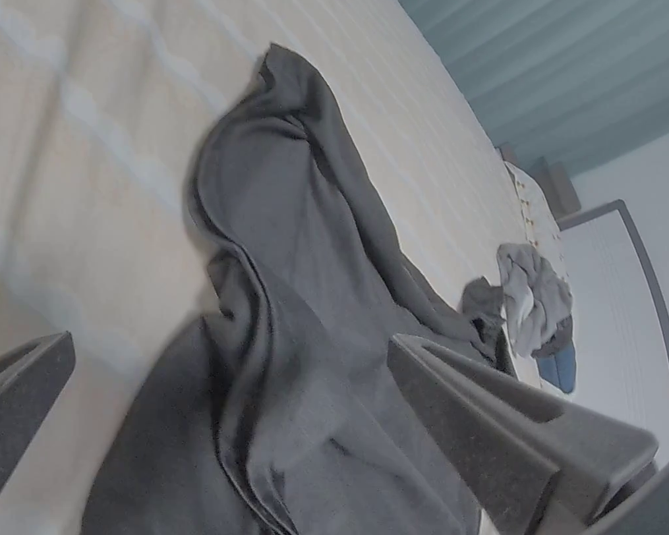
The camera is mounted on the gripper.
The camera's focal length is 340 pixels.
**Question:** Please estimate how far the surface at <493, 174> lies from the surface at <104, 422>. (in inches)
**Answer:** 44.9

**Question:** How far away does the surface at <493, 174> sit from the point where this was shot (inches)?
**Answer:** 40.9

**Question:** Depth of the surface at <188, 388> from the viewer (inches)?
**Answer:** 5.4

